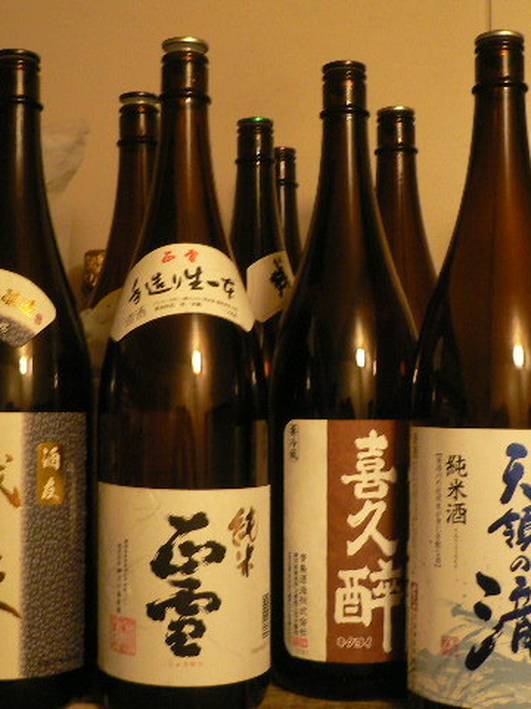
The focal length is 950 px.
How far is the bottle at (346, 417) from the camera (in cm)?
62.6
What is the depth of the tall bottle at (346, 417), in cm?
62.6
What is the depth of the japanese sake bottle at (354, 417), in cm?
62.6
